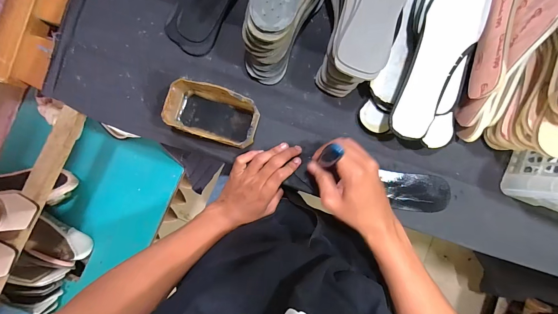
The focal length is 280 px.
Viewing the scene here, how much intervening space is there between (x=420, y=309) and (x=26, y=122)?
96.2 cm

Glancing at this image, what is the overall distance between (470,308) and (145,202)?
1.441 meters

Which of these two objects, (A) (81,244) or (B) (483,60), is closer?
(B) (483,60)

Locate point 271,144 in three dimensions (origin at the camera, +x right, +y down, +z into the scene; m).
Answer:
(-0.012, -0.020, 0.462)

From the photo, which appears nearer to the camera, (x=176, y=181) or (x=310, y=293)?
(x=310, y=293)

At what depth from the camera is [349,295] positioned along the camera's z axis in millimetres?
330

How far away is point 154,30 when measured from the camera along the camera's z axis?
0.459m

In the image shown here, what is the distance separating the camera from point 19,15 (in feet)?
1.460

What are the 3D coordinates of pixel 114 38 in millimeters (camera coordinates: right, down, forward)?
(-266, -191, 458)

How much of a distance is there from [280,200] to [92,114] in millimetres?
347

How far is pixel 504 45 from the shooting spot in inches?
14.57

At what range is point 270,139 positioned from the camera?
0.463m

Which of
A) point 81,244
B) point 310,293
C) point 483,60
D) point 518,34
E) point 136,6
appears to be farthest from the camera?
point 81,244

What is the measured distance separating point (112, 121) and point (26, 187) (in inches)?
7.15

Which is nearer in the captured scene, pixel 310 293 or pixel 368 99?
pixel 310 293

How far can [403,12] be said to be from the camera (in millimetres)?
437

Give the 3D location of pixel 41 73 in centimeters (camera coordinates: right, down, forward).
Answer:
(-38.6, -13.6, 46.1)

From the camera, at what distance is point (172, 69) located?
44.9cm

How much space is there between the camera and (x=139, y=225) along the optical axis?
0.725m

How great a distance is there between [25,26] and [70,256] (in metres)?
0.478

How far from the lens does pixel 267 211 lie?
0.482 meters

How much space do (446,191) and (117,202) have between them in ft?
2.407

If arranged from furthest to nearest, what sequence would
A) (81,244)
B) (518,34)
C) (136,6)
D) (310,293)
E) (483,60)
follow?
(81,244)
(136,6)
(483,60)
(518,34)
(310,293)
